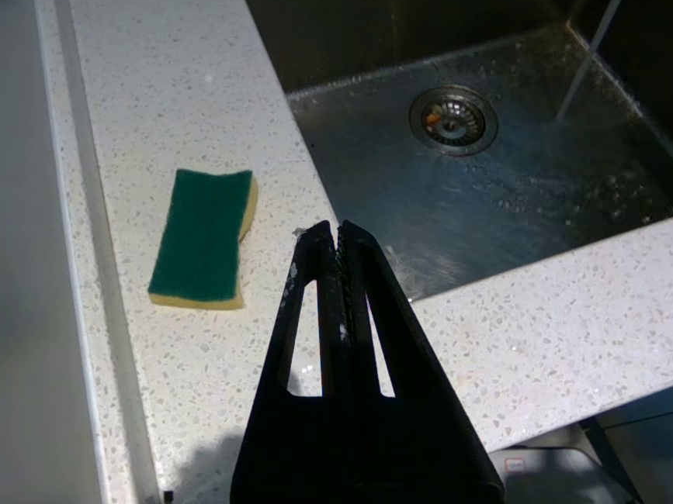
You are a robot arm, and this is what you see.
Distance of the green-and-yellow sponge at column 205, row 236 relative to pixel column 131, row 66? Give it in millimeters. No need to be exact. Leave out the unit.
209
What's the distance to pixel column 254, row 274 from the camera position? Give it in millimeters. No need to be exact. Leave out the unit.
348
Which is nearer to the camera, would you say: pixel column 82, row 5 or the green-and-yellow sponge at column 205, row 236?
green-and-yellow sponge at column 205, row 236
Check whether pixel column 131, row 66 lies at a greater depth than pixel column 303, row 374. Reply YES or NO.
YES
